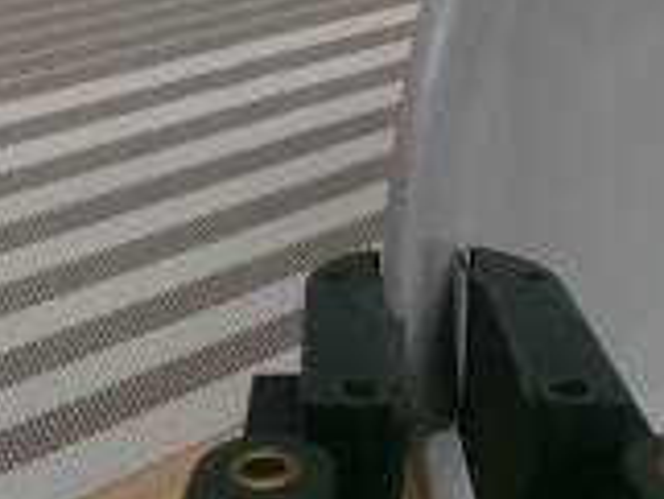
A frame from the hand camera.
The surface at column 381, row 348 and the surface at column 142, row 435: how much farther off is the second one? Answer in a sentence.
Relative to the camera, the surface at column 142, row 435 is deeper than the surface at column 381, row 348 by 12.6 cm.
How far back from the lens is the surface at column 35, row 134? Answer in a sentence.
The z-distance from the camera to the surface at column 35, row 134 is 28.9 cm.
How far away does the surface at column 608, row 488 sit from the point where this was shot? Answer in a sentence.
Measured from the camera, the surface at column 608, row 488 is 7.3 cm away.
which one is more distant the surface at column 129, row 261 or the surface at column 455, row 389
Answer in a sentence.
Out of the surface at column 129, row 261 and the surface at column 455, row 389, the one further from the camera is the surface at column 129, row 261.
